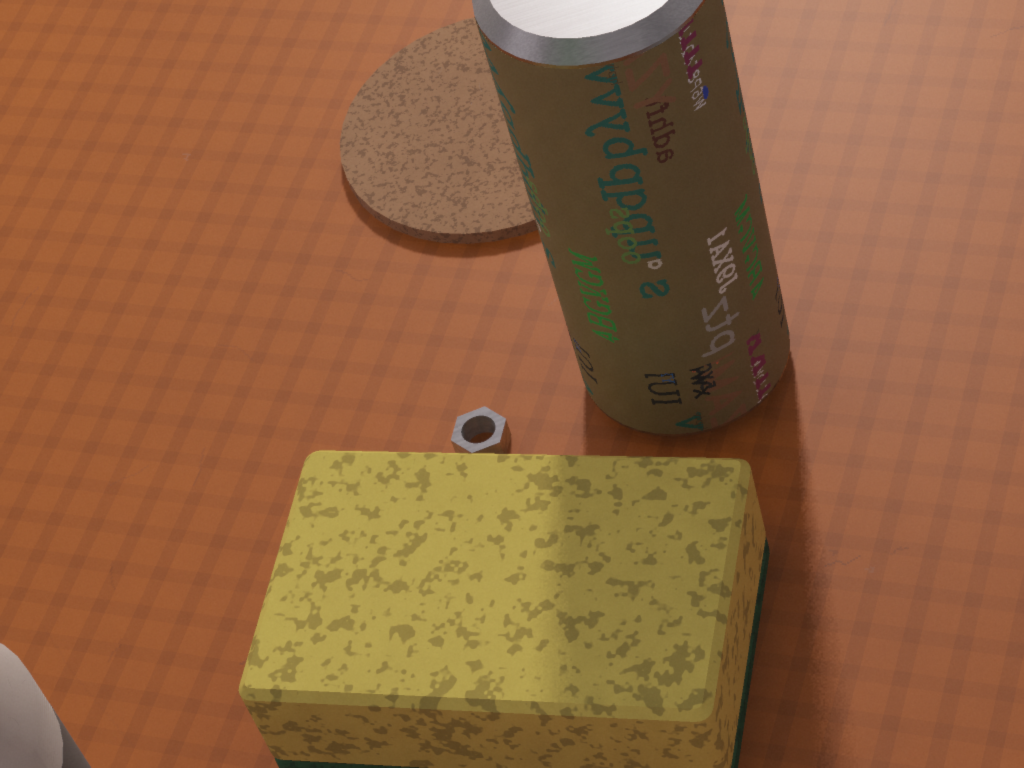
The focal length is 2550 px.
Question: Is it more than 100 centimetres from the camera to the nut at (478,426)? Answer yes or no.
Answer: no

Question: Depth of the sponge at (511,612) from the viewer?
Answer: 56.3 centimetres

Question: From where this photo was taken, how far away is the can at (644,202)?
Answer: 56.2 centimetres

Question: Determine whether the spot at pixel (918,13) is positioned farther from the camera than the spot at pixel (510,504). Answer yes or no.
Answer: yes

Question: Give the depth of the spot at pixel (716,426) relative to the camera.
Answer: 62.3 centimetres

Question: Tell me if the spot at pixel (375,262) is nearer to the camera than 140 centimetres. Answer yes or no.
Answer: yes

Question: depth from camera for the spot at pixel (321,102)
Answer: 73.6 centimetres

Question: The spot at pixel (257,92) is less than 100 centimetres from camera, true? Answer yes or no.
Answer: yes

